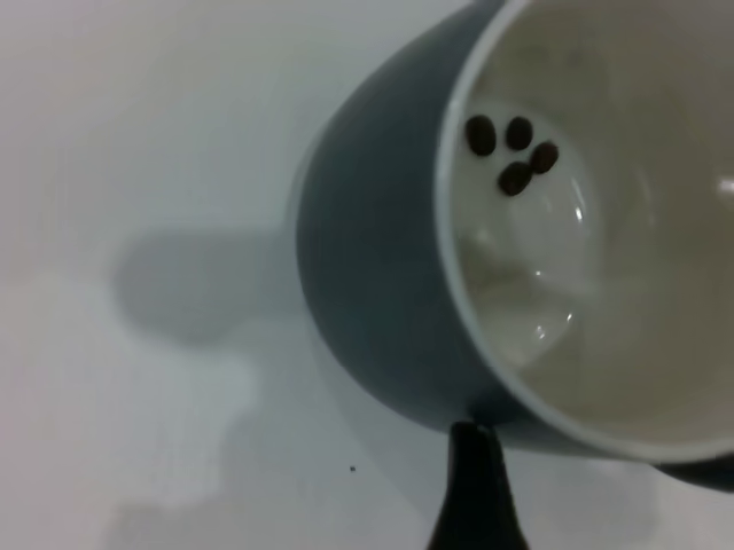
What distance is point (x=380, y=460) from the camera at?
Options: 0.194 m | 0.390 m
0.194 m
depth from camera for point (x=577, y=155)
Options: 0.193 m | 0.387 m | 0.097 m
0.193 m
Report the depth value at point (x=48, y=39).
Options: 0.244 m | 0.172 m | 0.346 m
0.172 m
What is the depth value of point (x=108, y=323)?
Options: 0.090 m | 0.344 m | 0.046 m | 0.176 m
0.176 m
